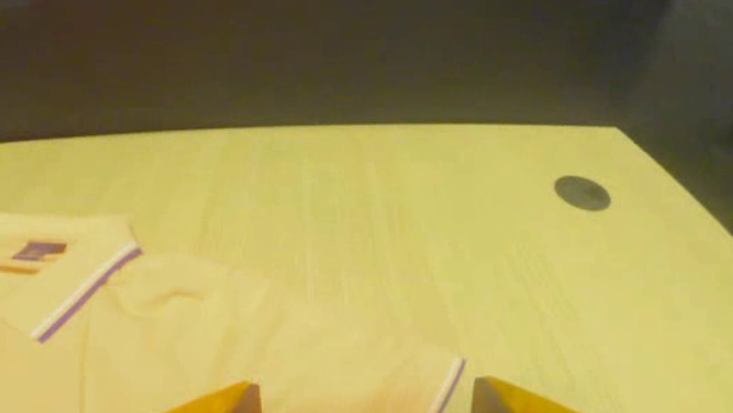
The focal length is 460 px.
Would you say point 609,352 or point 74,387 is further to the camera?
point 609,352

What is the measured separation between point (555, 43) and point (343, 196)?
0.284 meters

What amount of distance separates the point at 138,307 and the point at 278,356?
9.6 cm

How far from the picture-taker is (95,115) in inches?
15.57

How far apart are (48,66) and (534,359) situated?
0.502 meters

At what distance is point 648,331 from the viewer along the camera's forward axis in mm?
236

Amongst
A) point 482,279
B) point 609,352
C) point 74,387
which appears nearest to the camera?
point 74,387

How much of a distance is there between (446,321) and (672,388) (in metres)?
0.153

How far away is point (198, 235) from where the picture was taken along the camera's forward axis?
301 millimetres

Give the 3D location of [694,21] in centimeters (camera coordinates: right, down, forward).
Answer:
(36.8, -23.1, 35.5)

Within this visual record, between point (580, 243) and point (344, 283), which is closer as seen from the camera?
point (344, 283)

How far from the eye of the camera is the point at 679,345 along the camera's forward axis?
22.4cm

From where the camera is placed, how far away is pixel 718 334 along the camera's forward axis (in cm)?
22.6

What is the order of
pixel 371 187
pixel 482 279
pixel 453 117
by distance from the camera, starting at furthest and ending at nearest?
pixel 453 117 > pixel 371 187 > pixel 482 279

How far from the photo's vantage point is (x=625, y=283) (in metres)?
0.273

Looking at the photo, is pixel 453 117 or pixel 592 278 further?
pixel 453 117

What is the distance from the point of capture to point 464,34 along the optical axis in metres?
0.387

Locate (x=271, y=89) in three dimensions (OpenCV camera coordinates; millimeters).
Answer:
(-92, -127, 409)

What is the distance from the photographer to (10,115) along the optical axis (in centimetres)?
37.1

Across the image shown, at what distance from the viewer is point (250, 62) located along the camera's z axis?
38.5 centimetres

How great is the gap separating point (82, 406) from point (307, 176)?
0.263 meters

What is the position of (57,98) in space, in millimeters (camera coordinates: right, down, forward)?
(-323, -126, 372)

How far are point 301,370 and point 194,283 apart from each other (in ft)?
0.307
